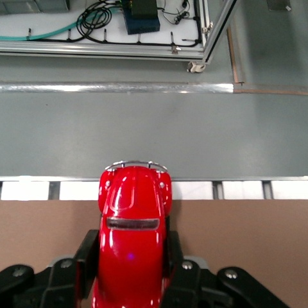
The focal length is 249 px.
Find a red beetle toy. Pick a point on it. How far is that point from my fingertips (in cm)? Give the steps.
Where the fingertips would meet: at (134, 245), depth ~ 16.4 cm
Red beetle toy: at (133, 224), depth ~ 13.2 cm
Ahead = object depth - fingertip depth = 13.2 - 16.4 = -3.2 cm
Right of the fingertips ~ 0.2 cm
Down from the fingertips ~ -2.3 cm
Distance = sqrt(ahead**2 + right**2 + down**2) = sqrt((-3.2)**2 + 0.2**2 + (-2.3)**2) = 3.9 cm
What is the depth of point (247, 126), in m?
1.030
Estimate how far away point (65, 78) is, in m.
1.017
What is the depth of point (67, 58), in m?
1.040
